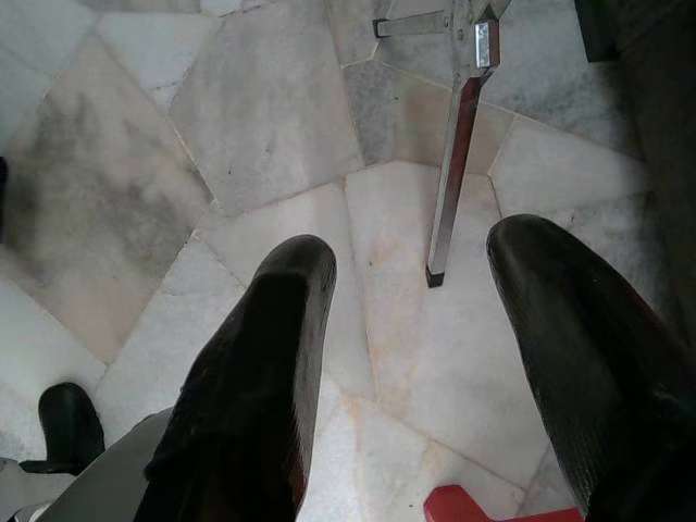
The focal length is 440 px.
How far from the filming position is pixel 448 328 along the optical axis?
2.208 feet

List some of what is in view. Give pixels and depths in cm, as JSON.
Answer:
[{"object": "marble floor", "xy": [261, 120], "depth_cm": 68.7}]

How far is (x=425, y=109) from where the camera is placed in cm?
70.2

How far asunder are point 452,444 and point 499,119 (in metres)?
0.515

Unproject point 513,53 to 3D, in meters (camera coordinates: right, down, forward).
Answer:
(0.268, -0.331, 0.721)

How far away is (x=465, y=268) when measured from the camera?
684mm

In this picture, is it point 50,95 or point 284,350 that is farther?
point 50,95

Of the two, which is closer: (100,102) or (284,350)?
(284,350)

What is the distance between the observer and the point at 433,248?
633 mm

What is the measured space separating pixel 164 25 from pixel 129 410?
596 mm

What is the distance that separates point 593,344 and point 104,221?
727mm

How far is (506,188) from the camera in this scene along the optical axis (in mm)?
700

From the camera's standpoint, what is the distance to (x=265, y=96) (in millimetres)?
691

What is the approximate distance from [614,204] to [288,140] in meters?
0.535

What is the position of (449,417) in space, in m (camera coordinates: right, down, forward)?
(0.149, 0.245, 0.661)

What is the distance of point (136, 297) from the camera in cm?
65.2

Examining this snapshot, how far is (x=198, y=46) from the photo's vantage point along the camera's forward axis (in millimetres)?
693

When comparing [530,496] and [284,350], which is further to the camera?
[530,496]
